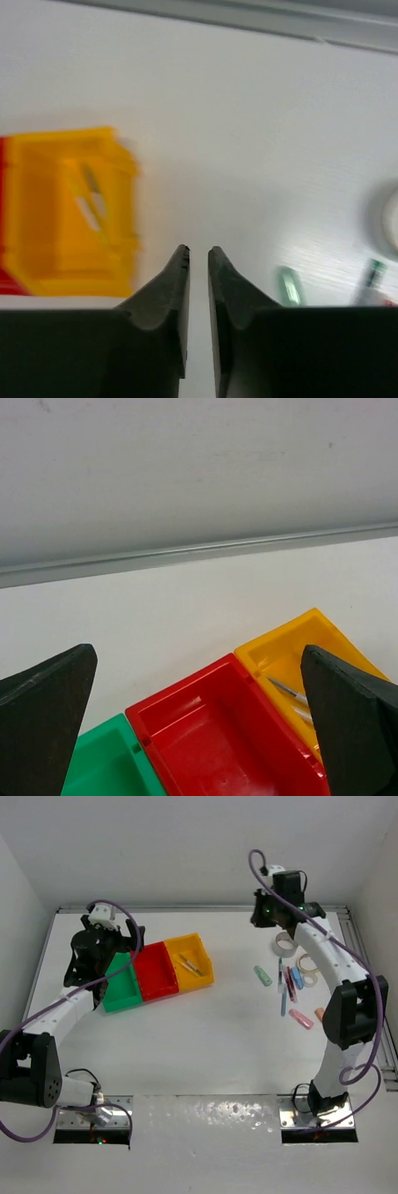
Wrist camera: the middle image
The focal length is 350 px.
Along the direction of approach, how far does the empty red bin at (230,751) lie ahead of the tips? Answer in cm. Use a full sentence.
The empty red bin at (230,751) lies ahead of the gripper tips, along the gripper axis, by 3.4 centimetres.
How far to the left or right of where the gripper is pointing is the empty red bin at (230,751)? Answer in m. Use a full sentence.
To be in line with the empty red bin at (230,751), the fingertips should slide 0.027 metres right.
